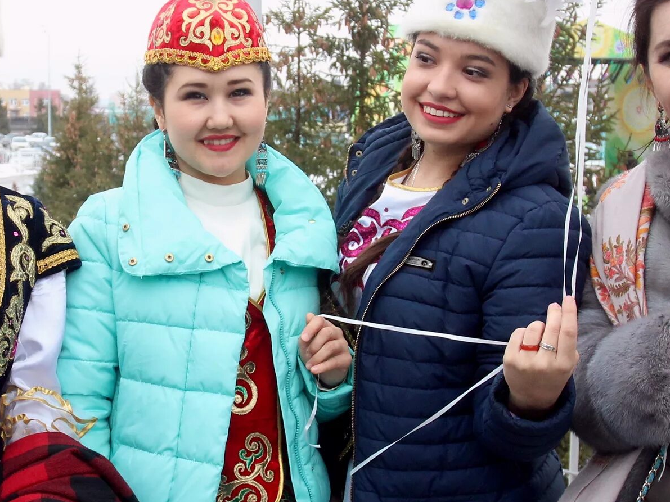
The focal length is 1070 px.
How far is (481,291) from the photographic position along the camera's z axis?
233cm

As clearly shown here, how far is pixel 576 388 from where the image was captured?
2.17 meters

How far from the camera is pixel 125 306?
2371mm

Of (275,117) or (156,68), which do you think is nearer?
(156,68)

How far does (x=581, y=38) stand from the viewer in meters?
4.78

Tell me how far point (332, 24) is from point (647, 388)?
3.69 m

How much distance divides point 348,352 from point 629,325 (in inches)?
23.5

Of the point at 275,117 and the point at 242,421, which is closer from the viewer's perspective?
the point at 242,421

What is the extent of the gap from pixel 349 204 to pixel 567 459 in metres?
3.24

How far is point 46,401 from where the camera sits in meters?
2.18

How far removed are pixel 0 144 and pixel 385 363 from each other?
13622 mm

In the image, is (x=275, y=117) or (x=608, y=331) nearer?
(x=608, y=331)

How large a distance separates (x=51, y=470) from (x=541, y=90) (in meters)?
2.27

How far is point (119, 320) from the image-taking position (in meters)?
2.38

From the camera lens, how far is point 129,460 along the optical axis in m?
2.36

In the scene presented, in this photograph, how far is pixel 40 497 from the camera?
1958 mm

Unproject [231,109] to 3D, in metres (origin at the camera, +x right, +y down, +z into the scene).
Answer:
(-0.24, -0.33, 2.46)

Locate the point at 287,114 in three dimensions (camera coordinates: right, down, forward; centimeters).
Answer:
(-24, -68, 538)

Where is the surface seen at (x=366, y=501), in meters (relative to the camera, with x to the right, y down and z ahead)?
(0.06, 0.54, 2.33)

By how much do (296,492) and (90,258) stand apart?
704mm

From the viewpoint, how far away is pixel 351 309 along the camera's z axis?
257 cm
